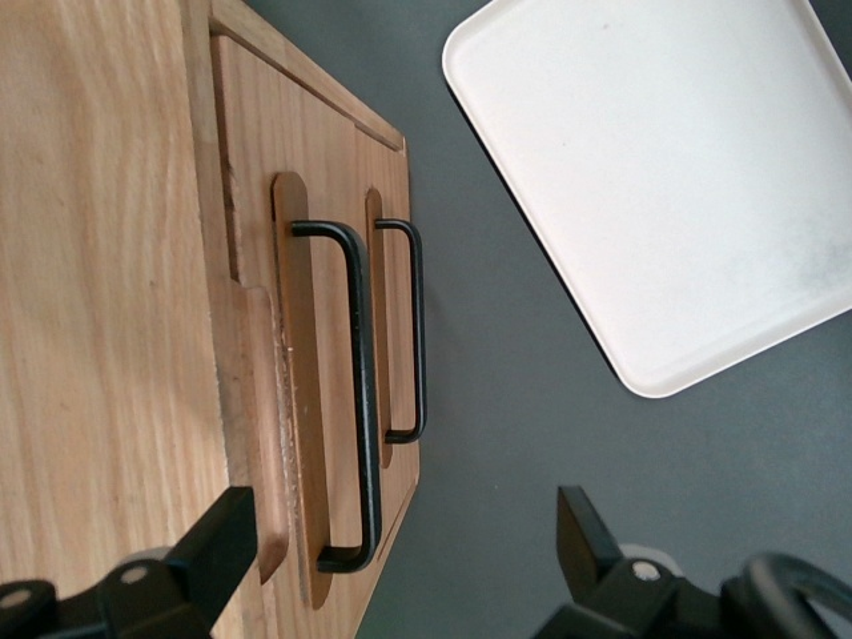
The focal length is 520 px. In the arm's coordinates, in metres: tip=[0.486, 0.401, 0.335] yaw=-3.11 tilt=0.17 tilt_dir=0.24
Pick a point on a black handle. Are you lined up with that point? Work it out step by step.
Black handle: at (416, 246)
Where the gripper would land: (486, 315)
Error right in the picture ~ -0.040 m
Error up in the picture ~ 0.070 m
Picture right, in the arm's axes = (cos(yaw), sin(yaw)) = (cos(-3.11), sin(-3.11)) = (-1.000, -0.032)
Picture up, in the arm's axes = (-sin(yaw), cos(yaw)) = (0.032, -1.000)
Move = error right * picture right + error up * picture up = -0.040 * (-1.000, -0.032) + 0.070 * (0.032, -1.000) = (0.042, -0.069) m
New position = tip + move = (0.486, 0.401) + (0.042, -0.069) = (0.528, 0.332) m
Distance to move = sqrt(0.042**2 + (-0.069)**2) = 0.081 m
Lined up (within 0.02 m)? 0.081 >= 0.02, so no
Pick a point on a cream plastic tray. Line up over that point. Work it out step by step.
Cream plastic tray: at (667, 139)
Where the gripper would land: (486, 315)
Error right in the picture ~ 0.157 m
Error up in the picture ~ 0.155 m
Picture right, in the arm's axes = (cos(yaw), sin(yaw)) = (cos(-3.11), sin(-3.11)) = (-1.000, -0.032)
Picture up, in the arm's axes = (-sin(yaw), cos(yaw)) = (0.032, -1.000)
Move = error right * picture right + error up * picture up = 0.157 * (-1.000, -0.032) + 0.155 * (0.032, -1.000) = (-0.152, -0.160) m
New position = tip + move = (0.486, 0.401) + (-0.152, -0.160) = (0.334, 0.241) m
Distance to move = sqrt((-0.152)**2 + (-0.160)**2) = 0.221 m
Lined up to begin with (within 0.02 m)? 0.221 >= 0.02, so no
